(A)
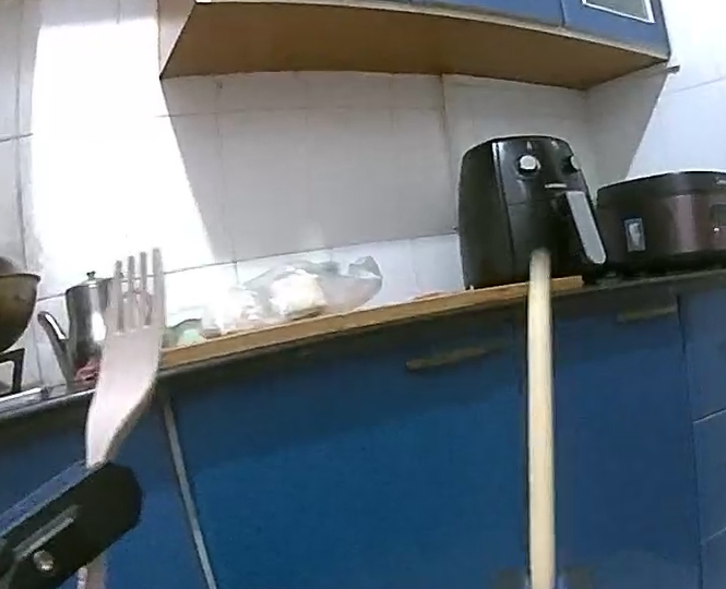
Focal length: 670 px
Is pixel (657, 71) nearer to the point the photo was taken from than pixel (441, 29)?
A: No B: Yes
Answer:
A
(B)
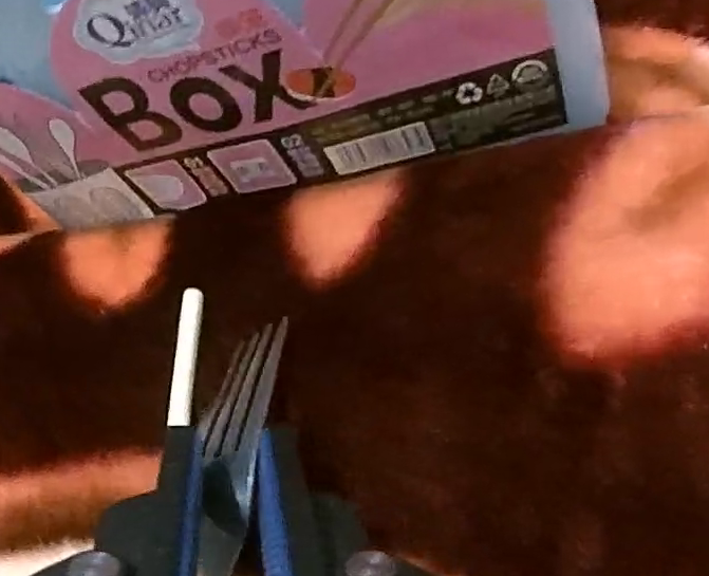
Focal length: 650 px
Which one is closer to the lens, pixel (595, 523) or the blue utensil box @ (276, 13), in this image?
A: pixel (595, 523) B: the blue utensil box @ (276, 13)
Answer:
A
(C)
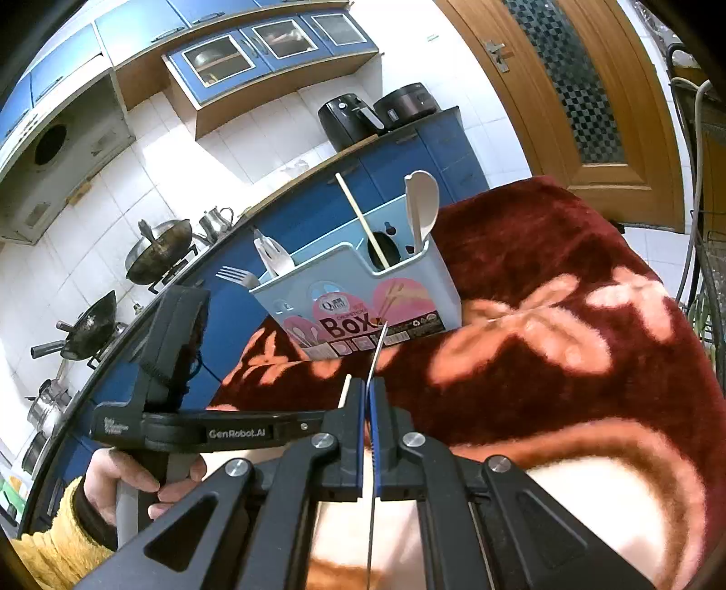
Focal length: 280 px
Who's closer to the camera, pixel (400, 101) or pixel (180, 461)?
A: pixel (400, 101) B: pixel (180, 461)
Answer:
B
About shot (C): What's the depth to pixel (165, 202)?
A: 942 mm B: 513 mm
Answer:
A
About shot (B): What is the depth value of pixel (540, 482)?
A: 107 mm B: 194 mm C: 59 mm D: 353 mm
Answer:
A
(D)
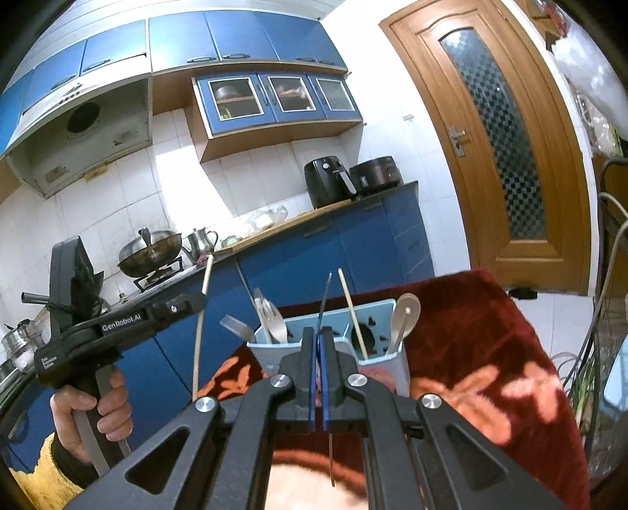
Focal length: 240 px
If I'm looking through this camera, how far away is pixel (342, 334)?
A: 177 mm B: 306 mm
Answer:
B
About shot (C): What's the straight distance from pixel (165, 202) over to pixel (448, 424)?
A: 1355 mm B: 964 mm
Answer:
A
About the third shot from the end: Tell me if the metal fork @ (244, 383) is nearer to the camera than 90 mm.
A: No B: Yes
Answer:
A
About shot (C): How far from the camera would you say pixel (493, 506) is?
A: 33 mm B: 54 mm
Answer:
B
